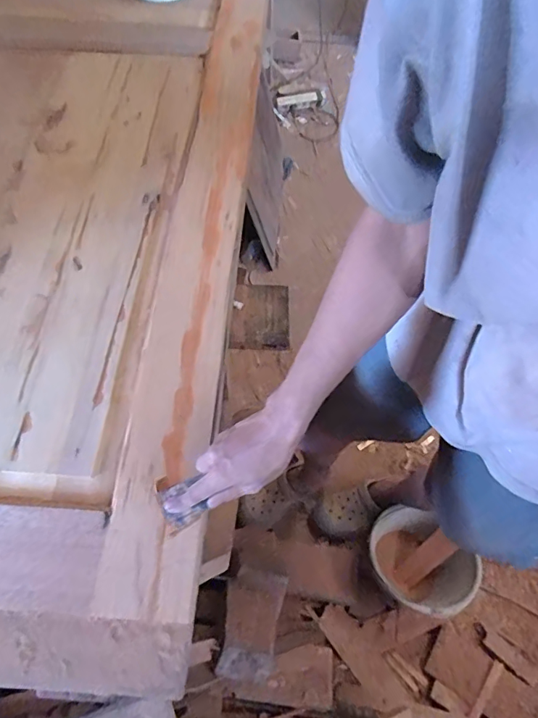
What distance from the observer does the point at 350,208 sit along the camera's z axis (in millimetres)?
1998

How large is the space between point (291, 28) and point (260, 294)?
2258 millimetres

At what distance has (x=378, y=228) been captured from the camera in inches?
15.22

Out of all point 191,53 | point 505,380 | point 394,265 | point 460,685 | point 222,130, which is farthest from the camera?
point 460,685

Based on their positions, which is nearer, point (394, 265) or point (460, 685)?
point (394, 265)

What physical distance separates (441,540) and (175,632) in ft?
2.890

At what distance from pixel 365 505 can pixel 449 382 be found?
2.726 ft

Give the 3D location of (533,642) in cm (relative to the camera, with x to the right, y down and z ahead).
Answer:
(67.0, 71.6, 121.7)

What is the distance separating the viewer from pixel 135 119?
863 millimetres

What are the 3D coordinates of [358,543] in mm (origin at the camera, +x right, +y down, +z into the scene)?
(236, 482, 1252)

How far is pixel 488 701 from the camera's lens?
1.136 meters

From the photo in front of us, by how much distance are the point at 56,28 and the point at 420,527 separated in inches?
57.23

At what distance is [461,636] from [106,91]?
148.9 centimetres

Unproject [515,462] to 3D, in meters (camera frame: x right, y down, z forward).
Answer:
(0.280, 0.117, 0.537)

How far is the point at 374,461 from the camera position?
132.0 cm

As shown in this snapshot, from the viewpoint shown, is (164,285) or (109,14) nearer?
(164,285)

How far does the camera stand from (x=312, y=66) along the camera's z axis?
2.348 meters

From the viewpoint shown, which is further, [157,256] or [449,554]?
[449,554]

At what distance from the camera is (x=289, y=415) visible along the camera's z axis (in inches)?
18.60

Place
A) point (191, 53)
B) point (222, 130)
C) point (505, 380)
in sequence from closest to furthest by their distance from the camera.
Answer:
point (505, 380), point (222, 130), point (191, 53)

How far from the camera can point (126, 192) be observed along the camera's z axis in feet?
2.532

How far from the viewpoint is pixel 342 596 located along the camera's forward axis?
120.9 cm

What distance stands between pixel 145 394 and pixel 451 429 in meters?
0.387
